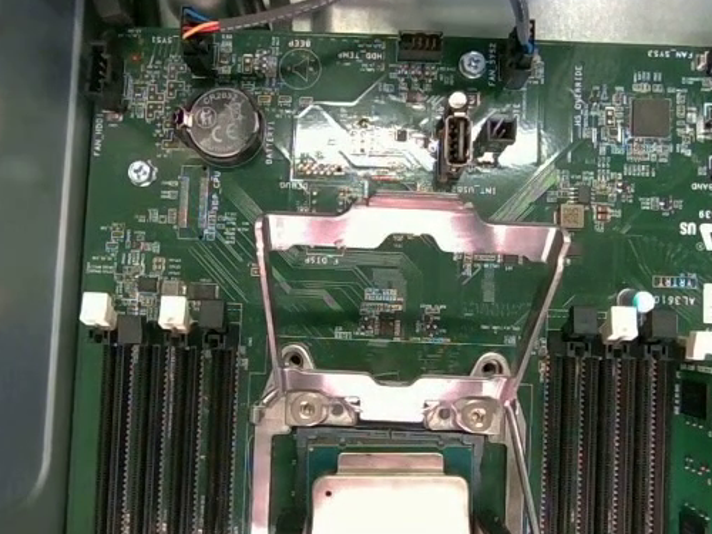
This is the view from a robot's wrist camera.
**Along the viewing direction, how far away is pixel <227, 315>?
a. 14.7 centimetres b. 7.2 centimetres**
a

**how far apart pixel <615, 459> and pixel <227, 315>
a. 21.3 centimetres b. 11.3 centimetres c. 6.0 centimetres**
b

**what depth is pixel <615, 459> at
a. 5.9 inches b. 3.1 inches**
a

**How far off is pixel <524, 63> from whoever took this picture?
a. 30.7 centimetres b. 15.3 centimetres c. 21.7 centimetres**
b

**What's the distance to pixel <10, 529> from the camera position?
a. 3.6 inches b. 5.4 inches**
b

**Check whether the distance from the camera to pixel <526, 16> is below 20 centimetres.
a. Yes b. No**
a

